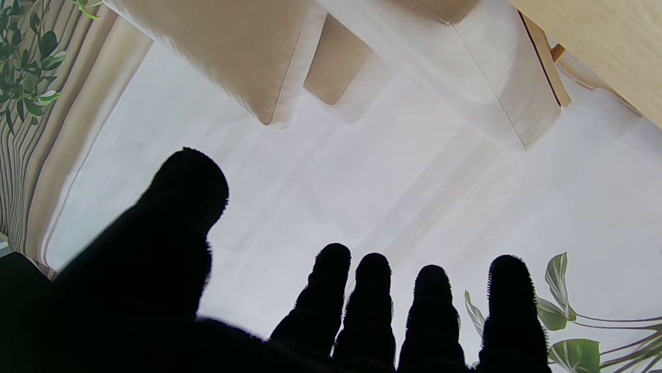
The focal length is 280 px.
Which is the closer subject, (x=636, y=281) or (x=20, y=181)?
(x=636, y=281)

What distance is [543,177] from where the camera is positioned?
45.6 cm

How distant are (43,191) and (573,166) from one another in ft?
3.542

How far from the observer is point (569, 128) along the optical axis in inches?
17.38

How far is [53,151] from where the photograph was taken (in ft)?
2.016

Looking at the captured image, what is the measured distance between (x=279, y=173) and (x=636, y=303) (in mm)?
644

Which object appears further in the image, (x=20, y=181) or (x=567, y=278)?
(x=20, y=181)

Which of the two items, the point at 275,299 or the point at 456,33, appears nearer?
the point at 456,33

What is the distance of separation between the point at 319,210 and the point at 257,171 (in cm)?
14.5

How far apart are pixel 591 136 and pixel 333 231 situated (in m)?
0.454

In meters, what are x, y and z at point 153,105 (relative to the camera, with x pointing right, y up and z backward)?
(-0.354, 0.156, -0.537)

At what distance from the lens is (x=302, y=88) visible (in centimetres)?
49.7

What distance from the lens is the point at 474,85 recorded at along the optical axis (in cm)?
46.5

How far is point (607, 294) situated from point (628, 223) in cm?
12.1

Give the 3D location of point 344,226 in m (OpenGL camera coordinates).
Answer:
(0.012, -0.077, -0.556)

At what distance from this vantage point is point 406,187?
1.711 ft

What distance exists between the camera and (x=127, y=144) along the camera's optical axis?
0.578 m

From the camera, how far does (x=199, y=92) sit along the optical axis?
0.524 metres

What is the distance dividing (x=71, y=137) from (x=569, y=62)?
0.972 metres

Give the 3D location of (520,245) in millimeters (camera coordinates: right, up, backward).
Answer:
(308, -98, -479)

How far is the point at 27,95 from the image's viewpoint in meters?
0.579
